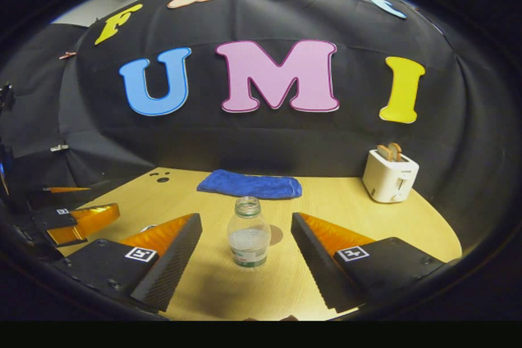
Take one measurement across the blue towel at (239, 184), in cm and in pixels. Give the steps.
Real span ≈ 36.1 cm
Edges: (203, 180), (302, 191)
Span in the image = √((302 - 203)² + (191 - 180)²) = 100 px
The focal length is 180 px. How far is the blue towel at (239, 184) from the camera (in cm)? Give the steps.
Distance = focal length × real span / span in the image = 180 × 36.1 / 100 = 65.0 cm
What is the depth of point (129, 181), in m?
0.722
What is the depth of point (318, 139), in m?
0.608
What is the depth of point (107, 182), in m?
0.648
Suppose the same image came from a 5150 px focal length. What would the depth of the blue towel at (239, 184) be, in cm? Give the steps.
Distance = focal length × real span / span in the image = 5150 × 36.1 / 100 = 1859.2 cm
